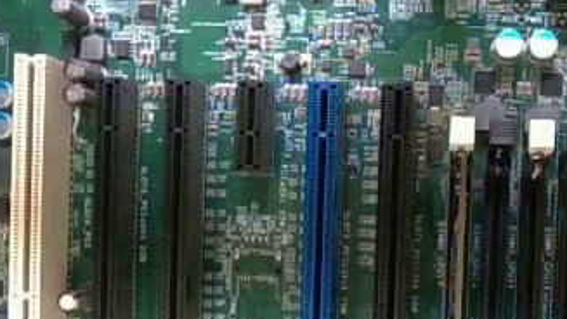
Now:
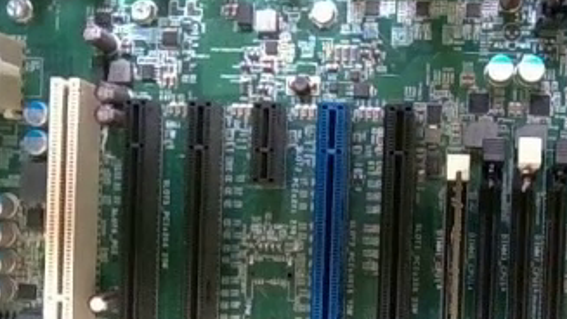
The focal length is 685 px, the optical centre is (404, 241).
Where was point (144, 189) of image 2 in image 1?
[119, 177]
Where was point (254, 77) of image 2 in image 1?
[238, 54]
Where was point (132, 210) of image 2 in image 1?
[106, 199]
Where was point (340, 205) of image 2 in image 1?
[333, 194]
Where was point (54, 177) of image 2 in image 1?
[19, 163]
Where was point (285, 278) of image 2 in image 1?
[273, 273]
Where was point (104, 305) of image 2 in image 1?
[75, 304]
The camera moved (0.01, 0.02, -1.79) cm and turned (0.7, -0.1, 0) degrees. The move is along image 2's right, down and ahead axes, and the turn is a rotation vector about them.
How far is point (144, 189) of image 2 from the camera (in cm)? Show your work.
In image 1: (119, 177)
Lens distortion: small
Corrected for the turn = (119, 177) rotated by (-0.7, 0.1, 0) degrees = (121, 185)
Shift in x = 121 - 144 = -23 px
Pixels from centre = 121 - 404 = -283 px
Depth = (focal length * move right - pixels from centre * move ahead) / shift = (685 * 0.01 - (-283) * (-1.79)) / (-23) = (6.85 - 506.57) / (-23) = -499.72 / (-23) = 21.7 cm
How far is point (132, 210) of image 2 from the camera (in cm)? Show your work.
In image 1: (106, 199)
Lens distortion: small
Corrected for the turn = (106, 199) rotated by (-0.7, 0.1, 0) degrees = (108, 207)
Shift in x = 108 - 132 = -24 px
Pixels from centre = 108 - 404 = -296 px
Depth = (focal length * move right - pixels from centre * move ahead) / shift = (685 * 0.01 - (-296) * (-1.79)) / (-24) = (6.85 - 529.84) / (-24) = -522.99 / (-24) = 21.8 cm
